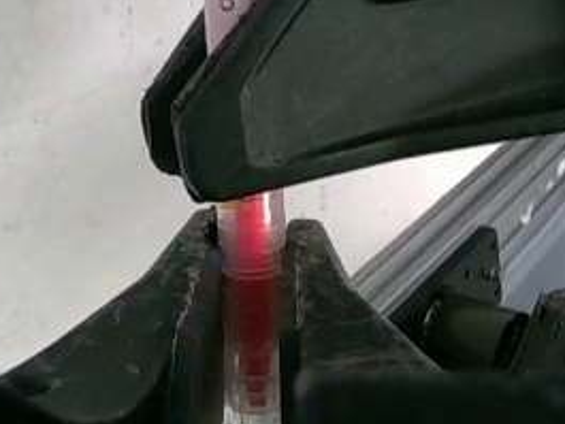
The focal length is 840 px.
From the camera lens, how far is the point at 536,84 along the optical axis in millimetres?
124

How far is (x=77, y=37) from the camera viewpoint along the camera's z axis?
31.8 centimetres

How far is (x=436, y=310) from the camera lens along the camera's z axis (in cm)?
55.4

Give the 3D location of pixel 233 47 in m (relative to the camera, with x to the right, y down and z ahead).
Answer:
(-0.006, -0.021, 0.107)

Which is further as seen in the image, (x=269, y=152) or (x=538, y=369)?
(x=538, y=369)

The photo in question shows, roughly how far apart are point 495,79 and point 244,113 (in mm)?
39

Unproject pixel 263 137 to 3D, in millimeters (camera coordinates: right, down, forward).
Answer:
(-3, -10, 111)

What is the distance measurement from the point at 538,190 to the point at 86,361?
0.65m

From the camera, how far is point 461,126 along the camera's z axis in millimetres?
119

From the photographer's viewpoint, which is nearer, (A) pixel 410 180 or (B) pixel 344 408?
(B) pixel 344 408

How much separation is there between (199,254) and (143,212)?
0.798ft

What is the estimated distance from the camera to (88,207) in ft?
1.10

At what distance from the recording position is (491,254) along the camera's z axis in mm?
622

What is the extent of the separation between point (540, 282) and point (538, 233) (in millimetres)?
48

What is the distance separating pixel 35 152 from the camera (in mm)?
313

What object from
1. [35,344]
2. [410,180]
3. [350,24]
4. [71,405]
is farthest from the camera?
[410,180]

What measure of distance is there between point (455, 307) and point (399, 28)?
1.496 ft

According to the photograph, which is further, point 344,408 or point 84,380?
point 84,380

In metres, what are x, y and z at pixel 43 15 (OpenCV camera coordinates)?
(-0.088, -0.072, 0.305)

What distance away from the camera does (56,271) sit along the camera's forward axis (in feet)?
1.08

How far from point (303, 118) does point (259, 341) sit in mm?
36

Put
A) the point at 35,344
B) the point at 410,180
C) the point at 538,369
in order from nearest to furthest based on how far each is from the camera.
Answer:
the point at 35,344, the point at 538,369, the point at 410,180

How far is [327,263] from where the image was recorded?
120 millimetres
